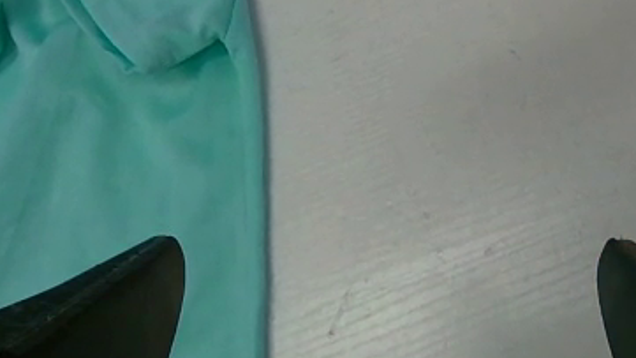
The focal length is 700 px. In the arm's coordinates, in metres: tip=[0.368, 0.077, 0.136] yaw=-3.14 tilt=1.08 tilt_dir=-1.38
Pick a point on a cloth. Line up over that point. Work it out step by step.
Cloth: at (48, 92)
Spot straight below the gripper: (494, 263)
Error right in the picture ~ -0.230 m
Error up in the picture ~ 0.087 m
Picture right, in the arm's axes = (cos(yaw), sin(yaw)) = (cos(-3.14), sin(-3.14)) = (-1.000, -0.002)
Picture up, in the arm's axes = (-sin(yaw), cos(yaw)) = (0.002, -1.000)
Move = error right * picture right + error up * picture up = -0.230 * (-1.000, -0.002) + 0.087 * (0.002, -1.000) = (0.230, -0.087) m
Target = tip + move = (0.368, 0.077) + (0.230, -0.087) = (0.598, -0.010) m
Length of the move = sqrt(0.230**2 + (-0.087)**2) = 0.246 m
Lined up to begin with (within 0.02 m)? 0.246 >= 0.02, so no
